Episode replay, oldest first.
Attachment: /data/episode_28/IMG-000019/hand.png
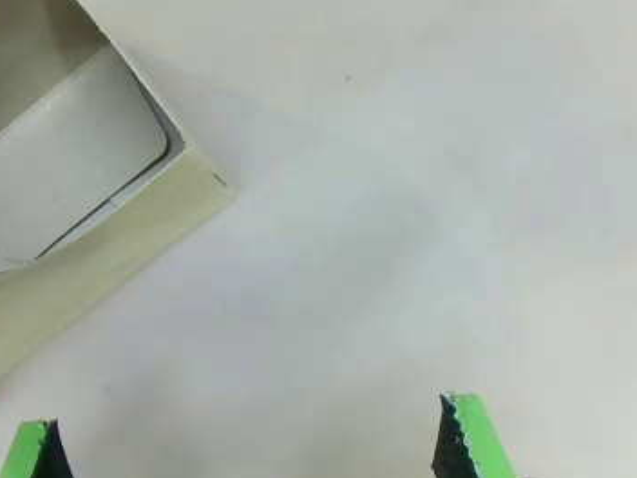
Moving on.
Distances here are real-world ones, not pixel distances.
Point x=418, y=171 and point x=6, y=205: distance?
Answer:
about 16 cm
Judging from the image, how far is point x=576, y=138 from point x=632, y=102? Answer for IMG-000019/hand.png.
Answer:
about 3 cm
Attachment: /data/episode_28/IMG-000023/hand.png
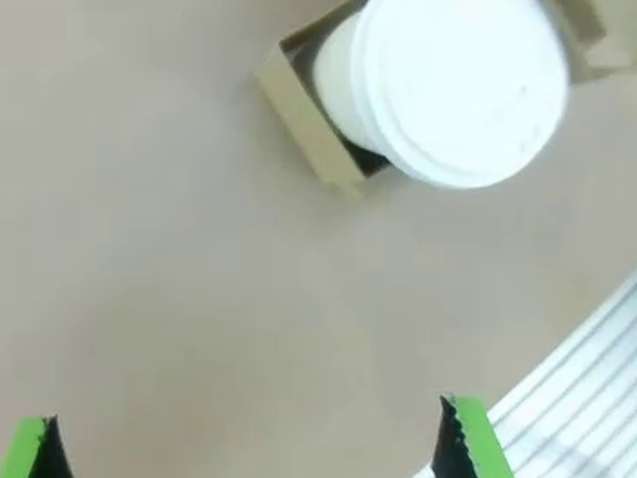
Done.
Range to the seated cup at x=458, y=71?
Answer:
about 24 cm
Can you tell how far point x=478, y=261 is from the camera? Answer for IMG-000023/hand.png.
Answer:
about 44 cm
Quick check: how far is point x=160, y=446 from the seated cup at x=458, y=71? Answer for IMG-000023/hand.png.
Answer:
about 29 cm
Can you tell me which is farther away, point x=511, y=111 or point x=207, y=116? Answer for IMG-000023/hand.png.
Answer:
point x=207, y=116
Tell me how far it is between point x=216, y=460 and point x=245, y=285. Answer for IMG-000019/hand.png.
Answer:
about 7 cm
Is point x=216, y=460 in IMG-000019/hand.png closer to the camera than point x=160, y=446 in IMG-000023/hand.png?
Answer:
yes
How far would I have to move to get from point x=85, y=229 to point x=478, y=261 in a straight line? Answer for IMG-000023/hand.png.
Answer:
about 26 cm
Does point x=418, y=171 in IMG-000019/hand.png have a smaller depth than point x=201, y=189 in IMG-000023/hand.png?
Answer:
yes
